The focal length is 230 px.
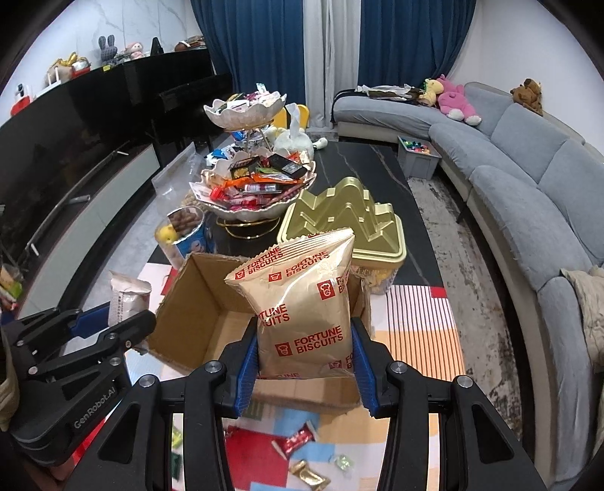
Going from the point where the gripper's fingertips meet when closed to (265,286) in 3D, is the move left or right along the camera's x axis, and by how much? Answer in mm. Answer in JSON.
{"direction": "left", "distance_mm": 18}

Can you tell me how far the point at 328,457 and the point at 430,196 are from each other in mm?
1497

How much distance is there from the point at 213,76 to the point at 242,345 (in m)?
2.428

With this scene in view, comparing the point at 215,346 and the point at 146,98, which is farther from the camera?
the point at 146,98

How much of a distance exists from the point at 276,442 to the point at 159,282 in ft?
1.307

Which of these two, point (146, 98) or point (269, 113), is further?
point (146, 98)

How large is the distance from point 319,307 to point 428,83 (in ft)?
8.503

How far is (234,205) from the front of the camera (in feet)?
1.503

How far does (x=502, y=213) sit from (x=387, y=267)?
774 millimetres

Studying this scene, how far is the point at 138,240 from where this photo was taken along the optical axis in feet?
3.777

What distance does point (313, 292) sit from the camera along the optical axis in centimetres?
9.1

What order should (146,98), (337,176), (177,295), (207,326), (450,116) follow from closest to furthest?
(177,295) < (207,326) < (337,176) < (146,98) < (450,116)

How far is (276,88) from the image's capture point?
6.262 feet

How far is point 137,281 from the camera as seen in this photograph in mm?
137

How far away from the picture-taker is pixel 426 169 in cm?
139.3

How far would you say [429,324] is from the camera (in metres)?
0.370

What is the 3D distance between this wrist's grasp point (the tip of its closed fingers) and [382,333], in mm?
283

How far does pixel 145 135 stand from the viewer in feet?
4.065

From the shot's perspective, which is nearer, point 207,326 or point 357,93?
point 207,326

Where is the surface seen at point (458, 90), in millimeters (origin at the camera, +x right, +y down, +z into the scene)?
(1533, -1702, 1479)

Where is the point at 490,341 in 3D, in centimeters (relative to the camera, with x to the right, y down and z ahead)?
(76.3, 33.3, 68.7)

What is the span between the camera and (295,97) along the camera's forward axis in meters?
1.993

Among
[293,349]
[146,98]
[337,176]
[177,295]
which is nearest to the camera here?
[293,349]

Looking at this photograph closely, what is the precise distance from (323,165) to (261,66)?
1978 mm

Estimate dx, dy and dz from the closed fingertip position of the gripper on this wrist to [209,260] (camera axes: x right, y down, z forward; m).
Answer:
(-0.128, -0.037, 0.160)

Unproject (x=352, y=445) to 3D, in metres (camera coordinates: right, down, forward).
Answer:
(0.067, 0.263, 0.249)

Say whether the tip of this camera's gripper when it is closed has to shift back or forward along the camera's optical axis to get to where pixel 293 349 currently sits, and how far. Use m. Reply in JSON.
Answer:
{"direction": "back", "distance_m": 0.039}
